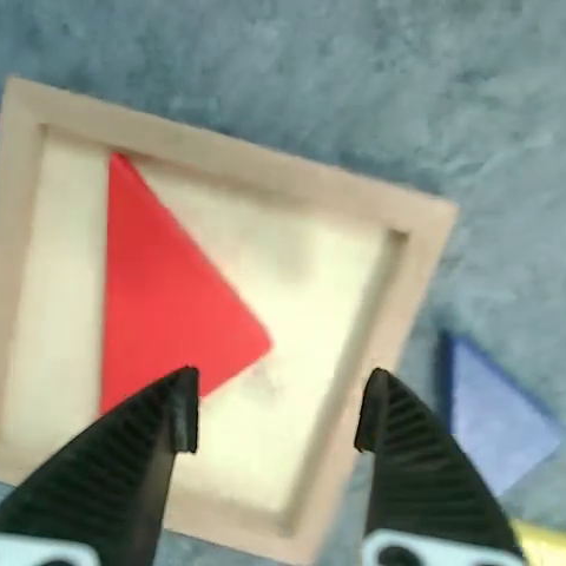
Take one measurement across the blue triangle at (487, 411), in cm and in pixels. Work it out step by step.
Physical size ≈ 4.1 cm
Opposite edges: (445, 360), (533, 467)
Size in the image = √((533 - 445)² + (467 - 360)²) = 139 px
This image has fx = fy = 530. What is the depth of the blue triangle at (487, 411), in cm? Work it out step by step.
Depth = focal length × physical size / size in the image = 530 × 4.1 / 139 = 15.6 cm
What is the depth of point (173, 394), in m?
0.110
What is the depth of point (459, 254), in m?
0.150
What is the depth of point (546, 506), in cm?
16.9
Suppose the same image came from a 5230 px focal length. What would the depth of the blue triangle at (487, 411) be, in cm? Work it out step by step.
Depth = focal length × physical size / size in the image = 5230 × 4.1 / 139 = 154.3 cm
